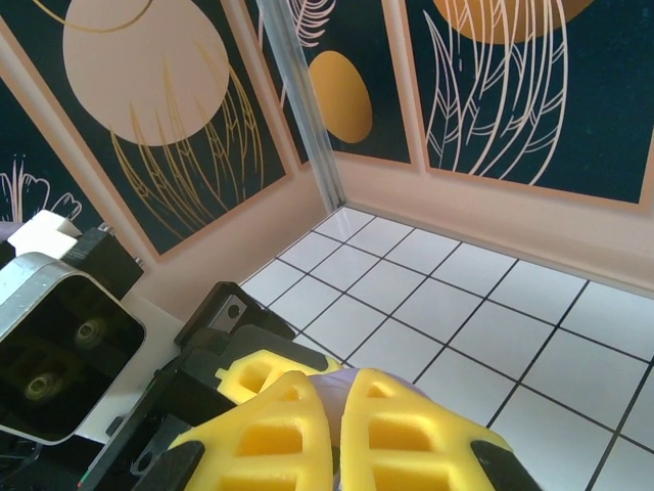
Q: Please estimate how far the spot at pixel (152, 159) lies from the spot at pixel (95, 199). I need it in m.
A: 0.113 m
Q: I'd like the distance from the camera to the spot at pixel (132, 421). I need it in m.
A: 0.141 m
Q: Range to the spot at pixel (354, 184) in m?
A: 0.899 m
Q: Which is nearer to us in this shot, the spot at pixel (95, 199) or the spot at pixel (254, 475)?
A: The spot at pixel (254, 475)
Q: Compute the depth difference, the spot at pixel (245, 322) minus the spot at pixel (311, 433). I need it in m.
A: 0.114 m
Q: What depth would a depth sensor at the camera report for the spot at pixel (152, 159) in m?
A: 0.683 m
